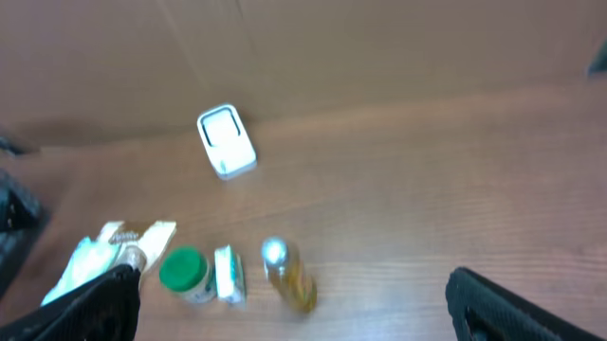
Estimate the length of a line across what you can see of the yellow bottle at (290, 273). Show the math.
Physical size ≈ 4.5 cm
Opposite edges: (272, 283), (304, 266)
Size in the image = √((304 − 272)² + (283 − 266)²) = 36 px
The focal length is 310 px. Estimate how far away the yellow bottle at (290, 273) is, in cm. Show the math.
Depth = focal length × physical size ÷ size in the image = 310 × 4.5 ÷ 36 = 38.8 cm
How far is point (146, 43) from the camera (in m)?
0.611
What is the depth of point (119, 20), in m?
0.576
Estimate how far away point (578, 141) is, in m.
0.537
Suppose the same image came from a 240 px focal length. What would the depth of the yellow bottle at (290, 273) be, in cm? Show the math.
Depth = focal length × physical size ÷ size in the image = 240 × 4.5 ÷ 36 = 30.0 cm
